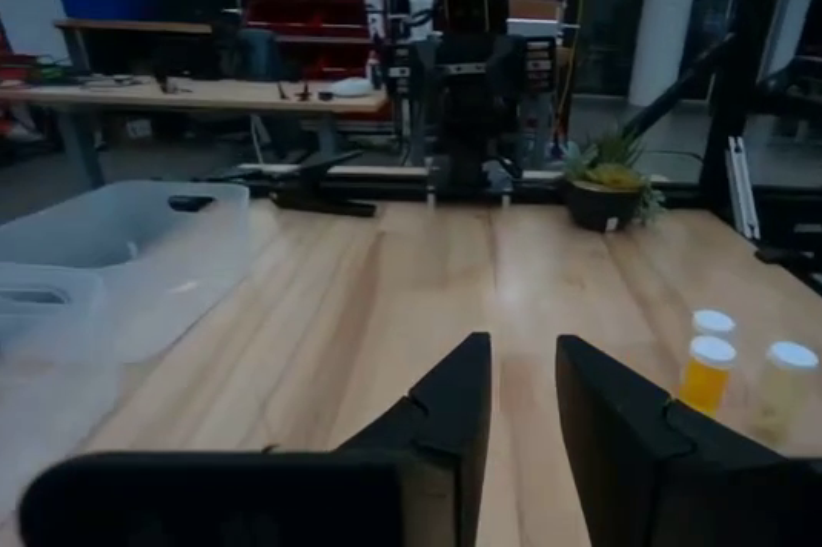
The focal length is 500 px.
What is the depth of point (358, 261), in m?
0.54
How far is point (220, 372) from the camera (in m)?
0.36
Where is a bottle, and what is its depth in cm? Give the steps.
Pixel: (713, 352)
Edges: (687, 367), (727, 382)
Apparent size = sqrt((727 - 687)^2 + (382 - 367)^2) = 43 px
Actual size ≈ 2.5 cm
Distance = focal length * actual size / apparent size = 500 * 2.5 / 43 = 29.1 cm
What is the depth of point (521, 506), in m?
0.27
